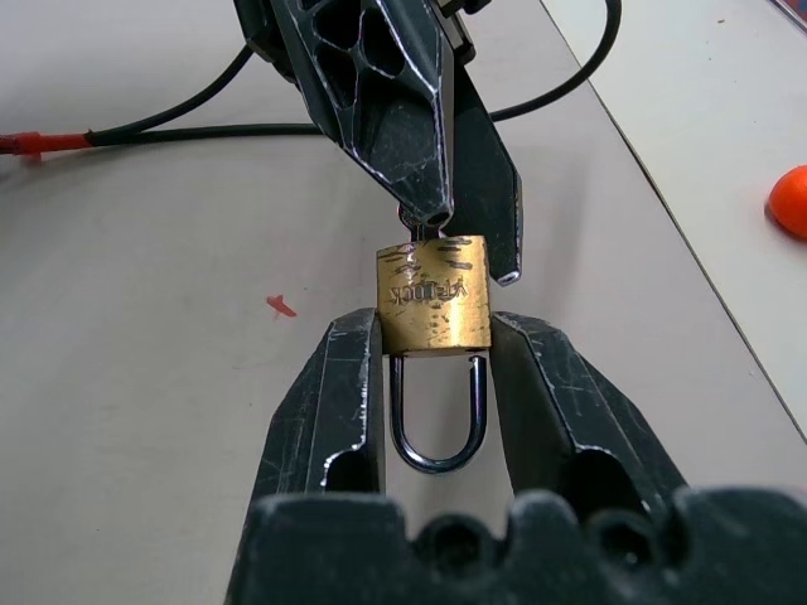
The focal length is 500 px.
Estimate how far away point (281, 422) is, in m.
0.069
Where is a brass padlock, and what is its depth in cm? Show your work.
Position in the image: (433, 280)
Opposite edges: (430, 240), (436, 353)
Span in the image = sqrt((436 - 430)^2 + (353 - 240)^2) = 113 px
Real span ≈ 2.3 cm
Depth = focal length * real span / span in the image = 500 * 2.3 / 113 = 10.2 cm
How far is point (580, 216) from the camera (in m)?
0.243
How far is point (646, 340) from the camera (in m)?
0.211
